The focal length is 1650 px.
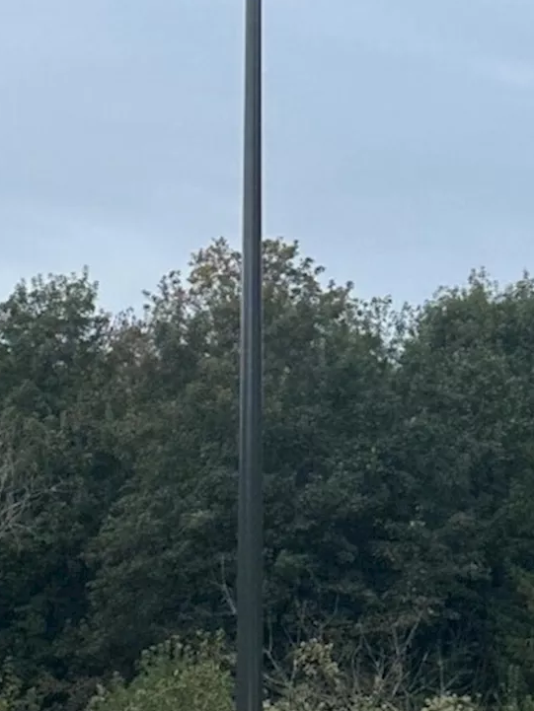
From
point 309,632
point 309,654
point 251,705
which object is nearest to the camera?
point 251,705

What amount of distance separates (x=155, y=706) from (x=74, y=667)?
49.8ft

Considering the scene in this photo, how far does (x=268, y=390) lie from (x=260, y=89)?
33.2m

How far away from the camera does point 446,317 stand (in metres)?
48.8

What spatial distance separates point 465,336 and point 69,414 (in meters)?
12.5

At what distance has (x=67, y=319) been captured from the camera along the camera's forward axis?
4469 cm

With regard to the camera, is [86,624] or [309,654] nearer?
[309,654]

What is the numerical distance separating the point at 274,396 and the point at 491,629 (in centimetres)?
831

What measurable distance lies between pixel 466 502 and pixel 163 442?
8.40 m

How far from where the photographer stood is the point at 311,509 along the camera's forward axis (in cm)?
4112

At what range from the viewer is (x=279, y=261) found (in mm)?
46007

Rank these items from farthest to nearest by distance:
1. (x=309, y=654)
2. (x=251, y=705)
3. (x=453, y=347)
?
(x=453, y=347)
(x=309, y=654)
(x=251, y=705)

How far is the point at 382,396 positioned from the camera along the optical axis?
43.7 m

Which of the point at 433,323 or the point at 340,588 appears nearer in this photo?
the point at 340,588

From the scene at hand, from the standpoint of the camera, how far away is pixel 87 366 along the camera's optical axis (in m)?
44.7

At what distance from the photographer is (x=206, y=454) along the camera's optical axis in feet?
134

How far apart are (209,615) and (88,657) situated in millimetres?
3185

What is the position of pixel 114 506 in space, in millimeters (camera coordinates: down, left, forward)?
(3805, 3849, 41904)

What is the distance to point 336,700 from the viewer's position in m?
30.3

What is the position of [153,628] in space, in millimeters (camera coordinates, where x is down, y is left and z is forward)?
(6627, 2745, 40319)

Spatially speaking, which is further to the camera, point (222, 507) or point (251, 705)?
point (222, 507)

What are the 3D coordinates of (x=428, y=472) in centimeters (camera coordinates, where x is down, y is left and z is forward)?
(308, -424, 4325)

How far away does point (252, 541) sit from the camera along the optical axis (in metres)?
8.92
